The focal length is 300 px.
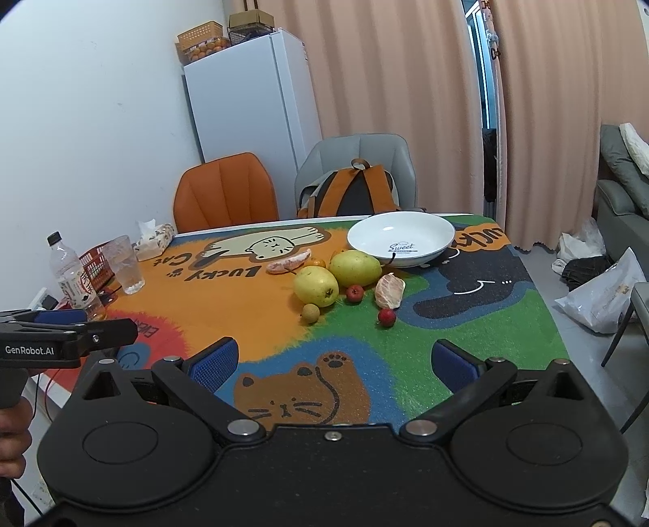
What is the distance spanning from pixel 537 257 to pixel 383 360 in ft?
6.142

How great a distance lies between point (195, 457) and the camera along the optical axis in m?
0.044

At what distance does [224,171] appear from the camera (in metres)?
1.292

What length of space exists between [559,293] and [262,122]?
1.795 meters

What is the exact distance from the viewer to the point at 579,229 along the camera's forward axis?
1.571 metres

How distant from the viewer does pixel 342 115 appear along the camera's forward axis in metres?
1.595

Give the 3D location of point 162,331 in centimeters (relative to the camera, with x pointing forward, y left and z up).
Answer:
(46.1, 30.0, -11.2)

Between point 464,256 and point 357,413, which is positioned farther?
point 464,256

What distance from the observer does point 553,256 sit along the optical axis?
1.658m

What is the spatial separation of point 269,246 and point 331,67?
4.415 ft

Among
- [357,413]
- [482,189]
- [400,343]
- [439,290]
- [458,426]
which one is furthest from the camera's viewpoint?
[482,189]

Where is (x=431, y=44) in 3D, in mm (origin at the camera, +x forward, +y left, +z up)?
(1256, -536, 1218)

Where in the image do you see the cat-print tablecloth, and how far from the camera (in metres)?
[252,324], 0.447 metres

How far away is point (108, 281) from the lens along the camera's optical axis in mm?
691

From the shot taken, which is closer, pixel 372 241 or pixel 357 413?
pixel 357 413

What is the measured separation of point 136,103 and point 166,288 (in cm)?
90.7

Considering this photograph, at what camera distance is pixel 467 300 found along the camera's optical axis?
41.3cm

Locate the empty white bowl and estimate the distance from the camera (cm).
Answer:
(402,239), 59.3 cm

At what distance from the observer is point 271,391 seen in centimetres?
33.3
